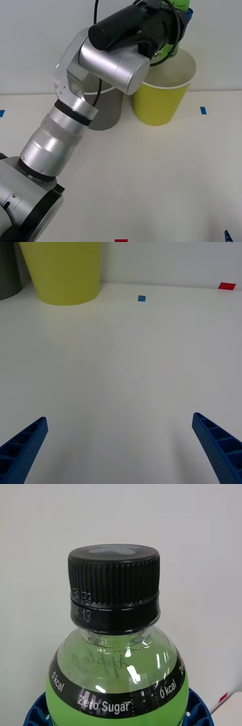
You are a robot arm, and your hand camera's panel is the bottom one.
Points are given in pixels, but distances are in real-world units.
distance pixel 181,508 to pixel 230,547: 146 mm.
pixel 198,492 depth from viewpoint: 298 mm.
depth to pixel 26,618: 221 mm.
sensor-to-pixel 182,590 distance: 332 mm.
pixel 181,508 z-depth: 288 mm.
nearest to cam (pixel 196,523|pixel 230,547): Pixel 196,523.
